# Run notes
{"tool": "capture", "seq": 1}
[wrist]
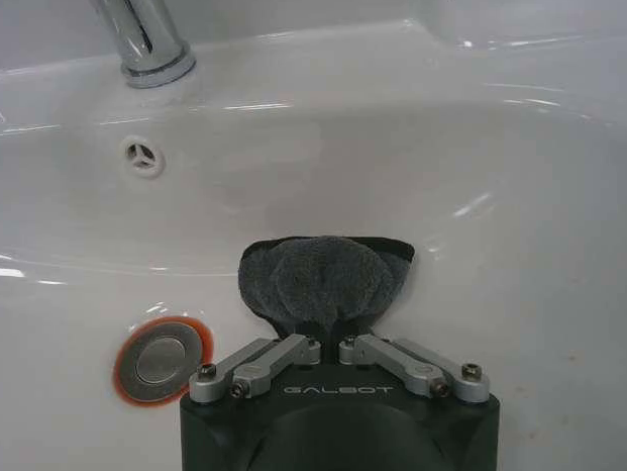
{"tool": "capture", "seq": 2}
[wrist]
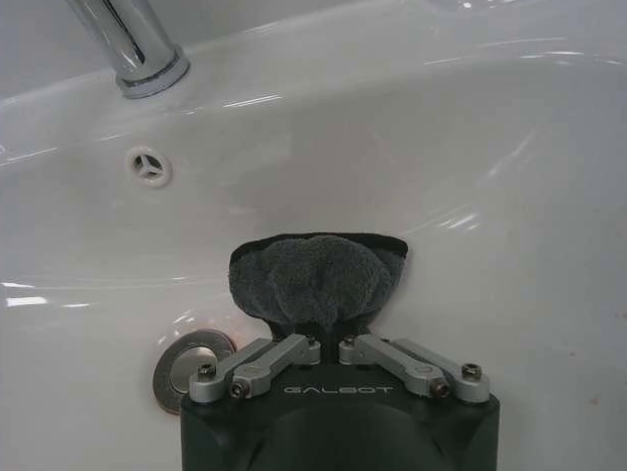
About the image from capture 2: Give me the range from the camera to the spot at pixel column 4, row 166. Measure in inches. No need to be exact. 10 inches
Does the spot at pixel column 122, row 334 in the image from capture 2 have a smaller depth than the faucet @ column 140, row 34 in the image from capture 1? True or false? False
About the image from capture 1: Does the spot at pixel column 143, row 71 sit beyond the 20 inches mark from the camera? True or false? False
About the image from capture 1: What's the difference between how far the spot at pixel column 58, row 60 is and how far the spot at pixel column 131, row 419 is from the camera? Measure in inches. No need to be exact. 2 inches
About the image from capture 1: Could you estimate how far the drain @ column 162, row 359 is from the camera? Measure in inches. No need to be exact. 10 inches
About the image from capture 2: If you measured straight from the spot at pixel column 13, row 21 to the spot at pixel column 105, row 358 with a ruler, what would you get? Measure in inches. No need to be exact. 9 inches
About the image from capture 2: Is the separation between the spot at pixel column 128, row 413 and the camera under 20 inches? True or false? True
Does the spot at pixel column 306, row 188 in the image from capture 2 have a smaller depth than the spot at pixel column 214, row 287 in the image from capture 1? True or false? True
